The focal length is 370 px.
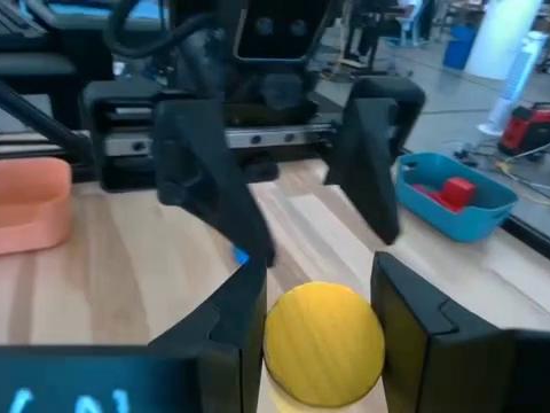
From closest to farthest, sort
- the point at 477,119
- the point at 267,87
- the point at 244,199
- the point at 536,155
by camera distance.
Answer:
the point at 244,199 → the point at 267,87 → the point at 536,155 → the point at 477,119

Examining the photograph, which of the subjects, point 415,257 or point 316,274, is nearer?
point 316,274

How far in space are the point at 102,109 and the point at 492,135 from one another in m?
3.85

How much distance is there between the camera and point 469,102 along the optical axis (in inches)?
161.15

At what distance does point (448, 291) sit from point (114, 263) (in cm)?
35.7

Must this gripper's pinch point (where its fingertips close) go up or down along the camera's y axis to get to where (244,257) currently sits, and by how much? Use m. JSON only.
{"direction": "down", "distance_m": 0.036}

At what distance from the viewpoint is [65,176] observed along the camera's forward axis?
0.41 metres

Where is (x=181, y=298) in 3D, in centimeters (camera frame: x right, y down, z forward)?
(-8.9, 8.7, 35.1)

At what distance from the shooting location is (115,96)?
16.0cm

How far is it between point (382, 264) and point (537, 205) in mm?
2817

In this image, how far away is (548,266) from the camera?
0.47 meters

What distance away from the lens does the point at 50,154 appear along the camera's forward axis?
492mm

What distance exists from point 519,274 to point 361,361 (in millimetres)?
456

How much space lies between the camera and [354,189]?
0.20 metres

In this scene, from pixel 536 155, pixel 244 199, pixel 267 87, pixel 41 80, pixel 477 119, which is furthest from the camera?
pixel 477 119

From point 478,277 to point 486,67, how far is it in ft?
17.98

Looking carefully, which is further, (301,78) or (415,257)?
(415,257)

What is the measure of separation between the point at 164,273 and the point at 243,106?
23.7cm

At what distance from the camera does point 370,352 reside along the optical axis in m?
0.09

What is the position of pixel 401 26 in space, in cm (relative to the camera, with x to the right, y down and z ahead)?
(154.8, -219.5, 455.9)

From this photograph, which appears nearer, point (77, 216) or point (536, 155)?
point (77, 216)

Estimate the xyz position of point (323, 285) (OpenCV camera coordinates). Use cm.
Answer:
(1.2, 2.0, 9.5)

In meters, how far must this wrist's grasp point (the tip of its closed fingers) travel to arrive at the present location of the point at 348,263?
0.33

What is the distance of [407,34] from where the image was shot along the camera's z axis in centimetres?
479.4

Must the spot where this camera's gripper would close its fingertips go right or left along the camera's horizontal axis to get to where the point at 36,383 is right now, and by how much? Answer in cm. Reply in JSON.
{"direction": "left", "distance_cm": 3.3}

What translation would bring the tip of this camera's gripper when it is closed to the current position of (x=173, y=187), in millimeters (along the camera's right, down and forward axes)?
(-60, -29, 76)

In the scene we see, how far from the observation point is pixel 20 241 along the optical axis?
1.192ft
